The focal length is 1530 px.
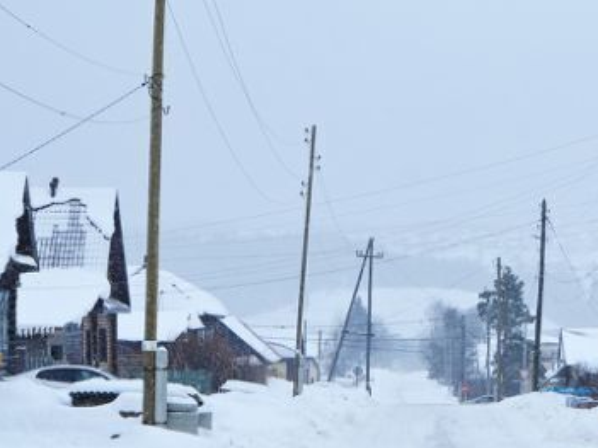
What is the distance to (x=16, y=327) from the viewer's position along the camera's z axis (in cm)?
5535

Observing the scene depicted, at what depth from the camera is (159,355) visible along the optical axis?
29022 mm

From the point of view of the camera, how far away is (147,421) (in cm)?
2918

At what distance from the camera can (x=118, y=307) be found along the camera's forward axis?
64872 mm

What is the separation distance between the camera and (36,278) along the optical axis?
192ft

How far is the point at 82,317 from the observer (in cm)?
5698

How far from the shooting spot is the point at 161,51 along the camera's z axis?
28.0 meters

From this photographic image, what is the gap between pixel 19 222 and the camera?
51562 millimetres
